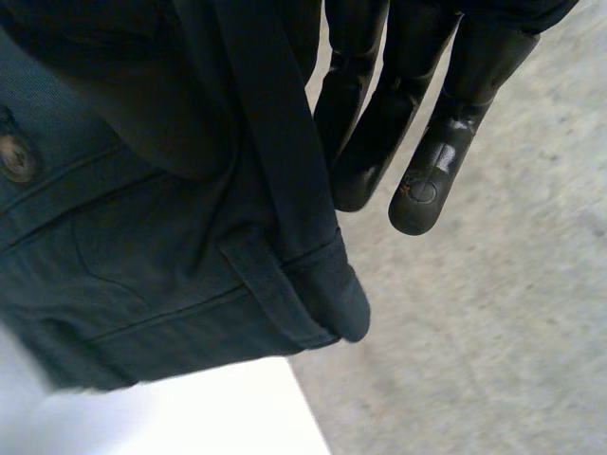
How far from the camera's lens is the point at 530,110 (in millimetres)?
586

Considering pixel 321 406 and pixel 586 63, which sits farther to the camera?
pixel 321 406

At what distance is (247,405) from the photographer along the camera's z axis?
0.61 metres

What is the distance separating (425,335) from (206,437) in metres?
0.38

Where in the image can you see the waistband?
(285, 265)

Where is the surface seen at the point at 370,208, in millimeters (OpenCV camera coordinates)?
(129, -30, 688)

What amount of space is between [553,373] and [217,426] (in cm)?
50.5

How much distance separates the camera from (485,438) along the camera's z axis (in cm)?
59.0

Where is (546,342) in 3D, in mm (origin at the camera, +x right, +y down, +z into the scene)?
(374, 180, 562)

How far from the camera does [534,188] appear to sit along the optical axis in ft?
1.90

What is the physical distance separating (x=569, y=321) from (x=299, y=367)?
0.46 metres

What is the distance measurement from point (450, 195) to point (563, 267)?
0.20m

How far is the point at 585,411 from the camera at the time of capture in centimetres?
53.8

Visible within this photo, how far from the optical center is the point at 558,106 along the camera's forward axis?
1.872 ft

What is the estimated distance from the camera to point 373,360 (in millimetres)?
671

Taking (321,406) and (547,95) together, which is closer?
(547,95)

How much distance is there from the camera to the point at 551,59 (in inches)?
22.75

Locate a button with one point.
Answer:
[14,156]
